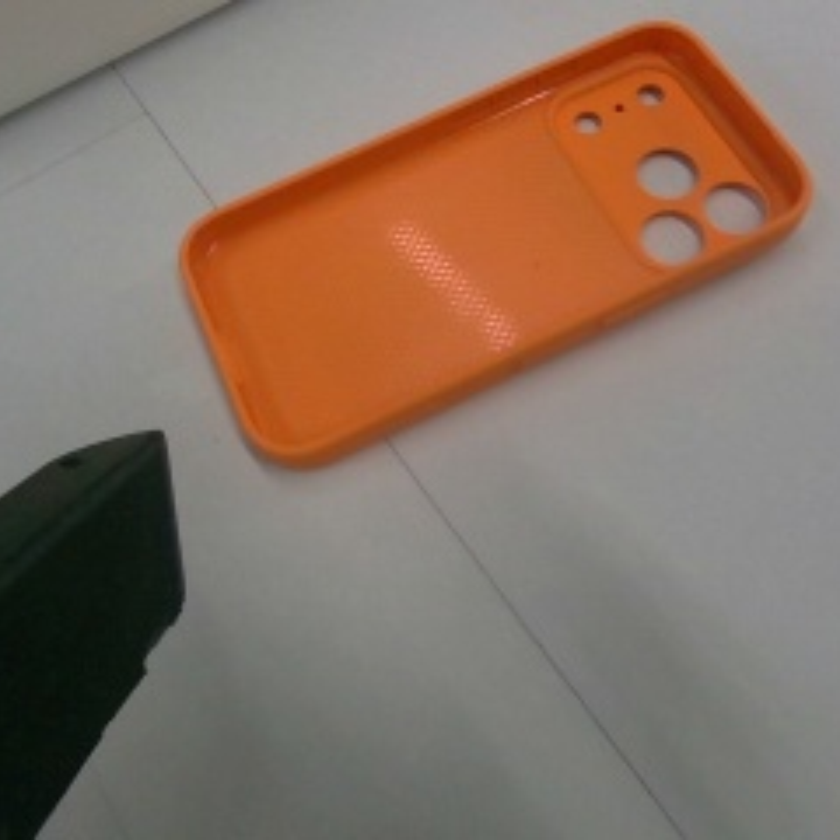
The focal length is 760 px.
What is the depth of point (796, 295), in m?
0.19
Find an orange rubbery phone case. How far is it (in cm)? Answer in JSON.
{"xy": [582, 190], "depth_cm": 20.5}
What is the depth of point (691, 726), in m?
0.16
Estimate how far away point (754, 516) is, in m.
0.17
